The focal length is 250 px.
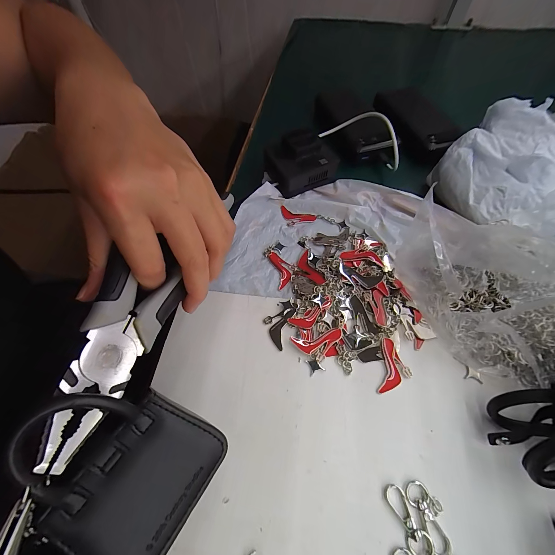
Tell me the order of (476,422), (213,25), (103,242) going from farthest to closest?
(213,25) → (476,422) → (103,242)

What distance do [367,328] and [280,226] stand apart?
0.151 m

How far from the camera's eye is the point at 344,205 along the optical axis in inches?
12.01

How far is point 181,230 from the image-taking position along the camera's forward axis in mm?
141

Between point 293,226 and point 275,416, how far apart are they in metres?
0.202

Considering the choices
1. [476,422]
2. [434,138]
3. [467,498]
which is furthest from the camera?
[434,138]

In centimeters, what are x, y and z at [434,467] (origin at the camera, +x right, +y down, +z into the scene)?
(11.6, 14.1, 18.8)

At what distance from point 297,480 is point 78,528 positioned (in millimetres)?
132

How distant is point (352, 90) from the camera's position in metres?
0.757

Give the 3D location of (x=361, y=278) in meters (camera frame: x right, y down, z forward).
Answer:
(0.086, 0.001, 0.258)

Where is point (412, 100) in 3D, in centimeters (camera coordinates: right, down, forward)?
(23.5, -30.8, 44.1)

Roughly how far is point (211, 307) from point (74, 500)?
0.503 ft

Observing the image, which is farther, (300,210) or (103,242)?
(300,210)

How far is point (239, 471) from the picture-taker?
0.619 feet

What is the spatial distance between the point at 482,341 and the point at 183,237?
0.257m

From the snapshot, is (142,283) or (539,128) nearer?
(142,283)

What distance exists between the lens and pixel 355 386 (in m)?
0.217

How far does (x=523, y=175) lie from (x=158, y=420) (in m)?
0.404

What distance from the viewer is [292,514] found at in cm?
17.7

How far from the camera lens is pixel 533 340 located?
0.695 ft

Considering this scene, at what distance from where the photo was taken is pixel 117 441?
0.129m

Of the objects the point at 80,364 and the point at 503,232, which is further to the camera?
the point at 503,232

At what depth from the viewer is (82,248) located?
35.7cm
